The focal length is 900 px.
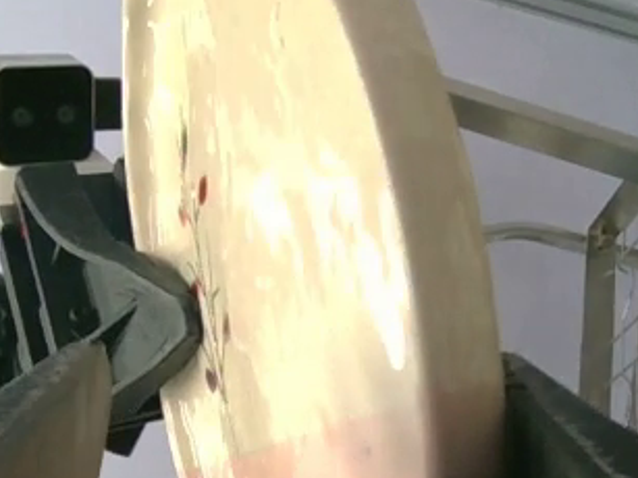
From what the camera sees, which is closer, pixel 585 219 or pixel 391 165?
pixel 391 165

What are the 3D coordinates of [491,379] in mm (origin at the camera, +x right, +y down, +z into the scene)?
(22, 18, 114)

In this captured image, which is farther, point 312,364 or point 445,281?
point 312,364

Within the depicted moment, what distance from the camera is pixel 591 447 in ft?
0.32

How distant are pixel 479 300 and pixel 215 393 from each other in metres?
0.15

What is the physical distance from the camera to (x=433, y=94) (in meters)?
0.12

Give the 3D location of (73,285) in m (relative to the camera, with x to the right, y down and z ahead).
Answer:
(-0.089, 0.017, 0.324)

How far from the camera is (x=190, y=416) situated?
10.98 inches

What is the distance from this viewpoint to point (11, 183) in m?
0.36

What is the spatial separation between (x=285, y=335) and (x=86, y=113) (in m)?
0.21

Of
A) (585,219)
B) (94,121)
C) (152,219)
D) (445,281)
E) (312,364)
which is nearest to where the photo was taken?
(445,281)

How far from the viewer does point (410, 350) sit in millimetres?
111

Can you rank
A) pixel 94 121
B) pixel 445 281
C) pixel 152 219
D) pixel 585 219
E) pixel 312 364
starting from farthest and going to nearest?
1. pixel 585 219
2. pixel 94 121
3. pixel 152 219
4. pixel 312 364
5. pixel 445 281

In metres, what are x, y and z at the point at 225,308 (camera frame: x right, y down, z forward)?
(-0.025, 0.019, 0.239)

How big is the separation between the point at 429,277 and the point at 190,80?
0.495 feet

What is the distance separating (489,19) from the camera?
3.388 ft

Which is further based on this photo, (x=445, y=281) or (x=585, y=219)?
(x=585, y=219)

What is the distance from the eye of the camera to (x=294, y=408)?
201mm

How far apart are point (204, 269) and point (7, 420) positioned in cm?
14.8

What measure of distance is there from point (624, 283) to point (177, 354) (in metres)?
0.65

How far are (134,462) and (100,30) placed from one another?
460mm

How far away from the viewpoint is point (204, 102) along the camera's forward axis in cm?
23.9

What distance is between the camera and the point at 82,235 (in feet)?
1.03
